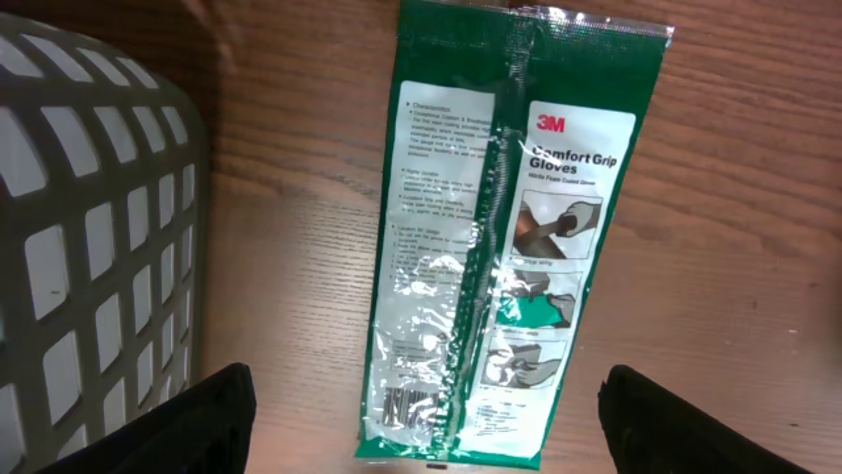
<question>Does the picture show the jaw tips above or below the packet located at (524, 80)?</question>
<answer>below</answer>
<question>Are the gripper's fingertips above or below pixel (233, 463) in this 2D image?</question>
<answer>above</answer>
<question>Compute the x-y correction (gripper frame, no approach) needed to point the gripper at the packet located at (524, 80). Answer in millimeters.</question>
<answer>right: 54 mm, up: 47 mm</answer>
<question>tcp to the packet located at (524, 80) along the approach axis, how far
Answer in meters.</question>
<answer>0.168 m</answer>
